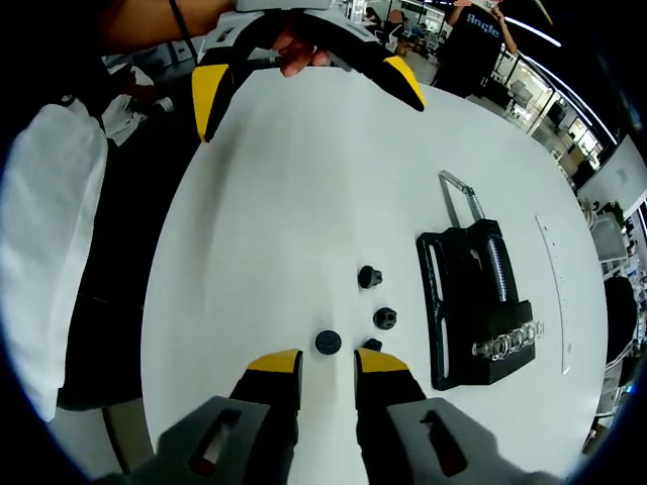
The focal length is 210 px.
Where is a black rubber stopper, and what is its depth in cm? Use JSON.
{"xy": [329, 341], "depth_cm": 14.5}
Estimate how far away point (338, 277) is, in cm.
17.9
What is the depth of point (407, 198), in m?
0.22
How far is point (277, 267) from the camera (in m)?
0.18
